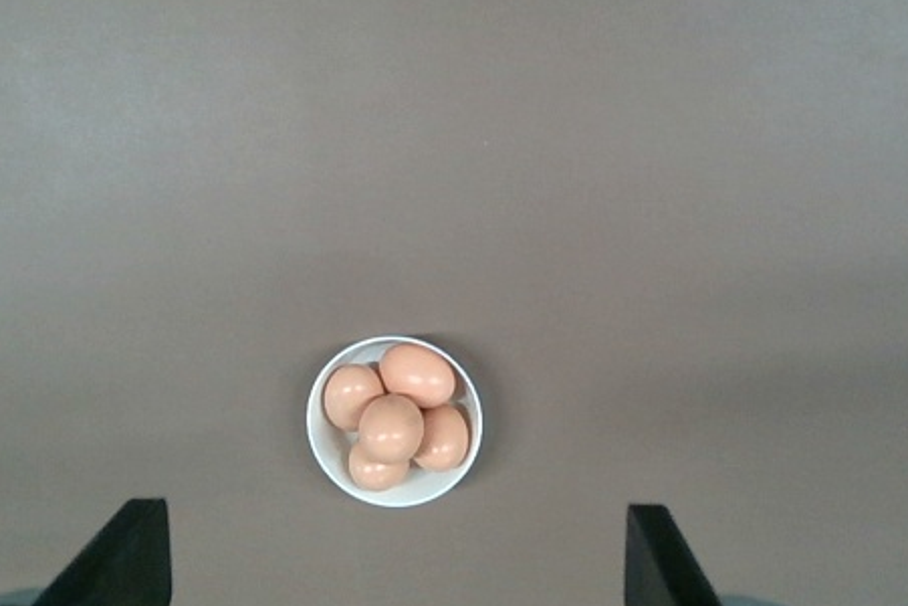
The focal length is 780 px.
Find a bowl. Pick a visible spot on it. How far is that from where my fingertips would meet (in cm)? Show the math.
Where the fingertips would meet: at (403, 520), depth ≈ 16.4 cm
Bowl: at (396, 491), depth ≈ 53.9 cm
Forward = object depth − fingertip depth = 53.9 − 16.4 = 37.5 cm
Right of the fingertips ≈ -3.0 cm
Down from the fingertips ≈ 11.7 cm
Distance = √(forward² + right² + down²) = √(37.5² + (-3.0)² + 11.7²) = 39.4 cm
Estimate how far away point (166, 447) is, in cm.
58.6
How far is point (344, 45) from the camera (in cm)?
55.3
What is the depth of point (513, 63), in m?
0.549
